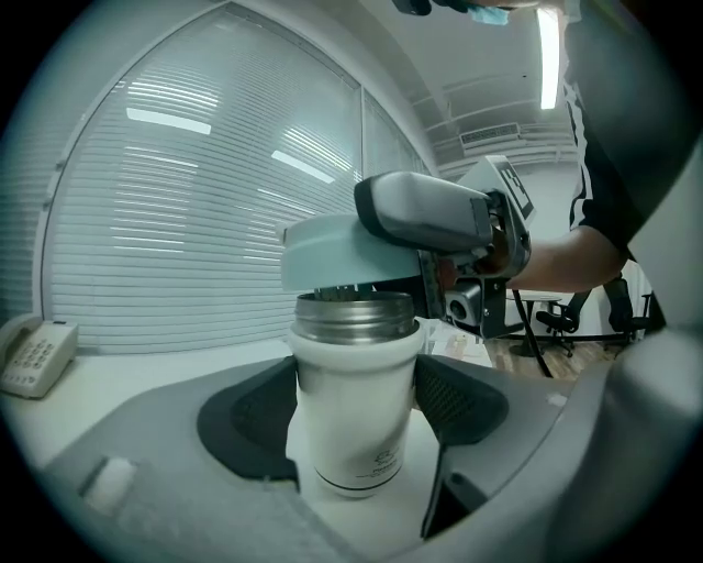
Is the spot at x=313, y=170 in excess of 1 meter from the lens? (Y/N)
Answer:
N
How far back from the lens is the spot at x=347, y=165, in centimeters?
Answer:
73.2 centimeters
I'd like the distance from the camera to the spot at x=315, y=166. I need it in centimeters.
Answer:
59.4 centimeters
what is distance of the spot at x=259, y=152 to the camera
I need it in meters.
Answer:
0.424 meters
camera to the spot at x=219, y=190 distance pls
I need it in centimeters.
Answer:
35.3 centimeters
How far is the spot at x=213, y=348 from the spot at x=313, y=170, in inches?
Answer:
27.6 inches
